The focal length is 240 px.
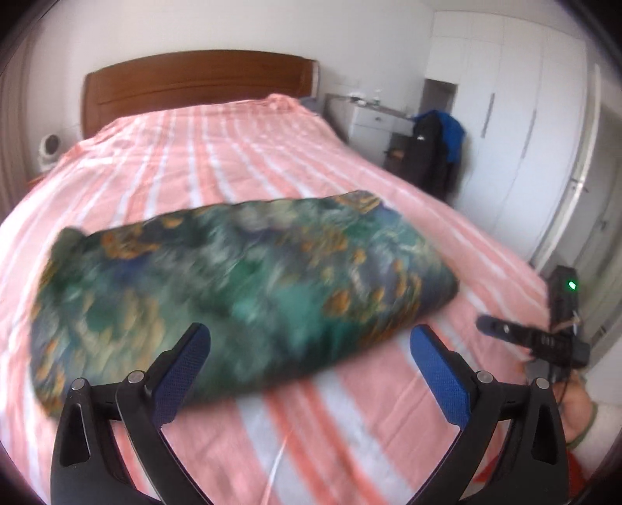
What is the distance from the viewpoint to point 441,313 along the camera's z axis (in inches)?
12.94

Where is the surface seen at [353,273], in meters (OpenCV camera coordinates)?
(0.052, 0.015, 0.269)

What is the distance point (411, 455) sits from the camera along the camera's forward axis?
165mm

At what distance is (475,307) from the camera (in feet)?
1.091

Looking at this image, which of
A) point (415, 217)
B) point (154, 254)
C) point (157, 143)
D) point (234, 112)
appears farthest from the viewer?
point (234, 112)

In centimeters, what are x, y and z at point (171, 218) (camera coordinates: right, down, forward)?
(-19.7, -5.9, 30.8)

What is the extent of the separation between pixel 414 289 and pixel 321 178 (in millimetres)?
558

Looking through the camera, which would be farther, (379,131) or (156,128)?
(379,131)

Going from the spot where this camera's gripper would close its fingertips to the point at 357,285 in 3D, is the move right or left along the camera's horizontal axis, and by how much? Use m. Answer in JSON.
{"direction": "right", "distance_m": 0.053}

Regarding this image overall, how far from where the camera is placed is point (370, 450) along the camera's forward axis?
17.7cm

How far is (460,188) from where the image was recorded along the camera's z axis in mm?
2480

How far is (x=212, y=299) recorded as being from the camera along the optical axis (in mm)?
219

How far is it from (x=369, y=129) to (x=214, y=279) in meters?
2.051

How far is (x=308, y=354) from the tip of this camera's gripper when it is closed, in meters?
0.093

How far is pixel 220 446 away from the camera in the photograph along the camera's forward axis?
160 mm

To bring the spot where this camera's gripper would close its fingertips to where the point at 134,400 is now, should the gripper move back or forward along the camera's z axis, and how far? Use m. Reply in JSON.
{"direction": "back", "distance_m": 0.080}

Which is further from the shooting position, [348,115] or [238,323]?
[348,115]

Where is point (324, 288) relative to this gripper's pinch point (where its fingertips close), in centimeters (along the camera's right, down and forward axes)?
(1.7, -0.6, 11.4)

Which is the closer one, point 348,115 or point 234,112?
point 234,112

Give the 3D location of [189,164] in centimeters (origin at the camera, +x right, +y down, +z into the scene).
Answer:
(-41.4, -33.6, 73.3)

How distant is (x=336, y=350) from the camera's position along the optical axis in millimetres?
224

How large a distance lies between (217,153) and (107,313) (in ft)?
2.807

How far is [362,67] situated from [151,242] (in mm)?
2788

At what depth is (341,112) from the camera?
1872mm

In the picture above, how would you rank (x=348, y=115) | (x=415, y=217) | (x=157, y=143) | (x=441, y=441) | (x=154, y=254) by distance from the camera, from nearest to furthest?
(x=441, y=441)
(x=154, y=254)
(x=415, y=217)
(x=157, y=143)
(x=348, y=115)

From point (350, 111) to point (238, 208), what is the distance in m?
1.917

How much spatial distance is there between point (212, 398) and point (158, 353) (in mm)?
61
